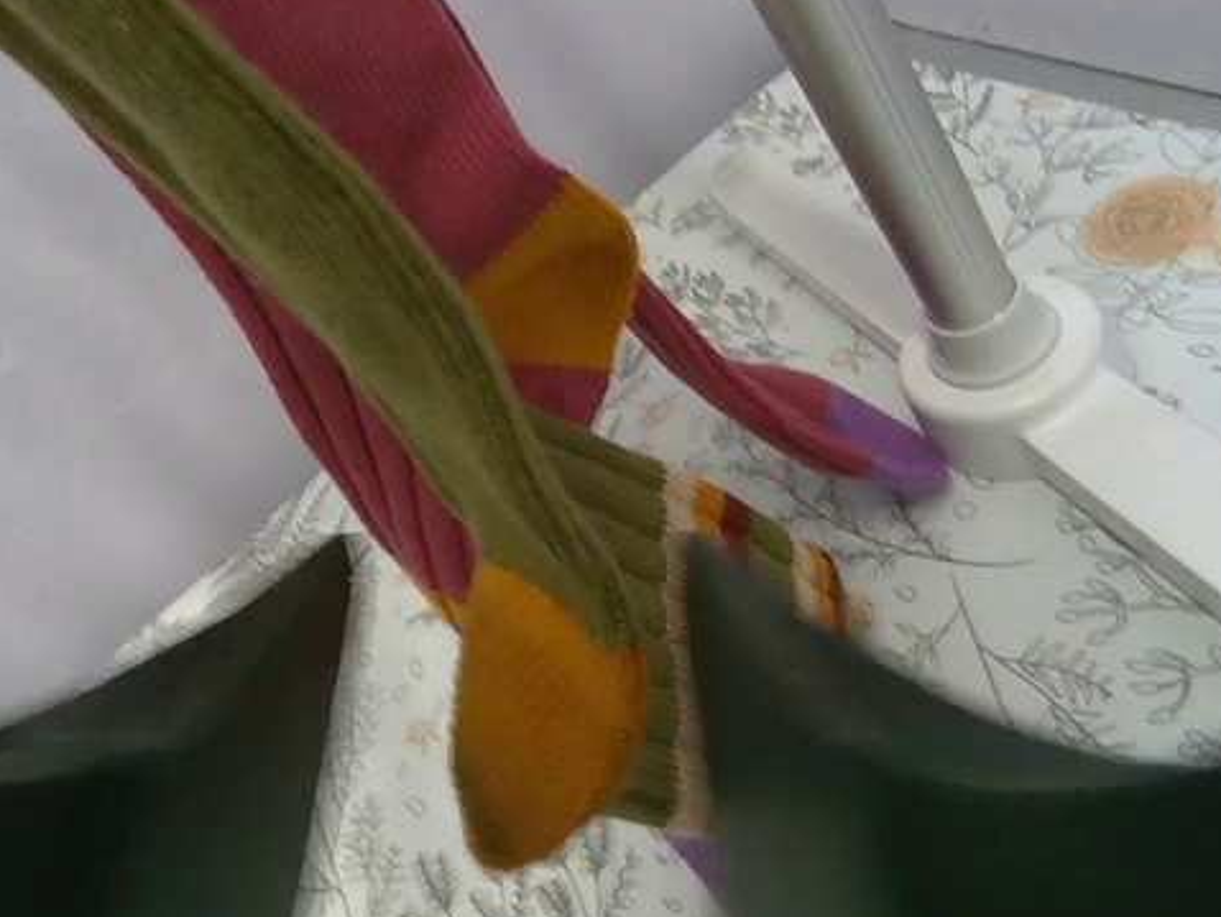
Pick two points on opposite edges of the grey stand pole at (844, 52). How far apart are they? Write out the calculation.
True size ≈ 2.2 cm
Edges: (797, 78), (891, 27)
Size in pixels = sqrt((891 - 797)^2 + (78 - 27)^2) = 107 px
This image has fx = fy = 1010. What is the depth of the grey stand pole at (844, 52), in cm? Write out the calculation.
Depth = focal length * true size / size in pixels = 1010 * 2.2 / 107 = 20.8 cm
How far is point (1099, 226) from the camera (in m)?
0.325
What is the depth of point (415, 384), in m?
0.109
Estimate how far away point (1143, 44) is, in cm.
36.1
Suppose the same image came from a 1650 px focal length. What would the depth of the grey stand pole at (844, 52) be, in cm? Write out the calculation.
Depth = focal length * true size / size in pixels = 1650 * 2.2 / 107 = 33.9 cm
